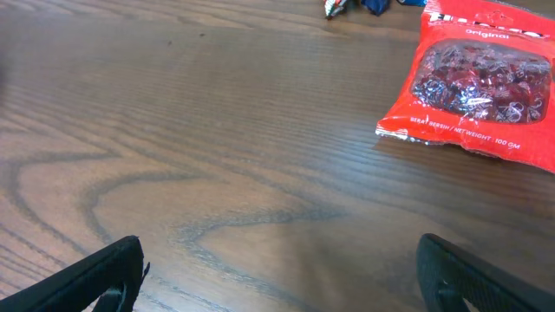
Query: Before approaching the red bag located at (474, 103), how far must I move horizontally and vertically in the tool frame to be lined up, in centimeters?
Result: Right: 12.9 cm and up: 2.6 cm
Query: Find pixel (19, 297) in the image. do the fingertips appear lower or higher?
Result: Higher
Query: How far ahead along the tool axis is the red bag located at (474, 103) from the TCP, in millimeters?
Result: About 107 mm
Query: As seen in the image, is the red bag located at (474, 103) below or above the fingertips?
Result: Above
